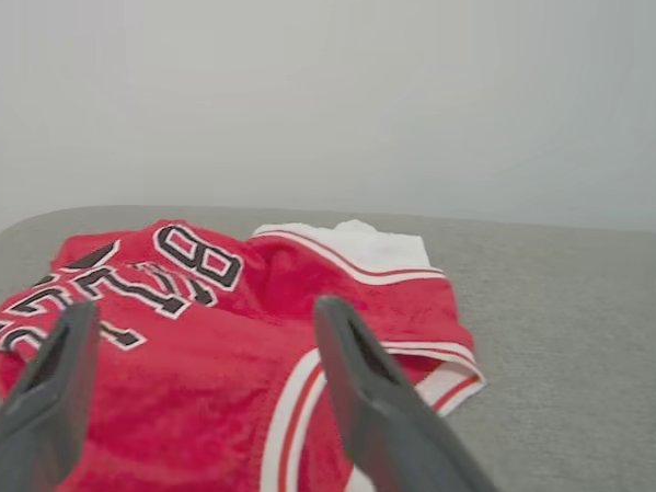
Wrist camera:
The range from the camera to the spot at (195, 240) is 32.0 cm.
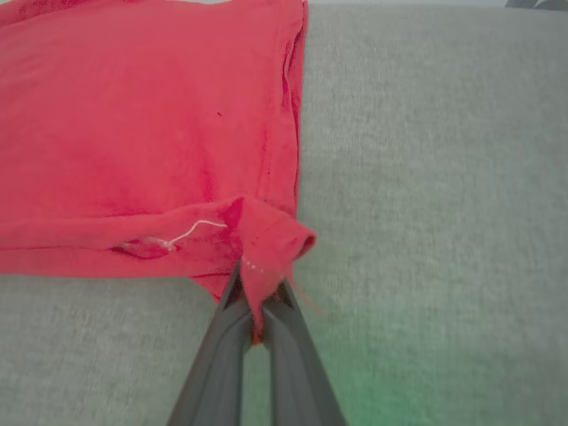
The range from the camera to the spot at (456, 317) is 11.9 cm.
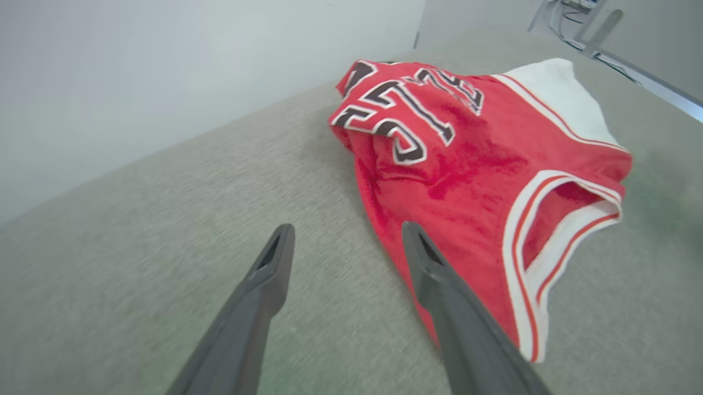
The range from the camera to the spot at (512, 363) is 5.5 cm.
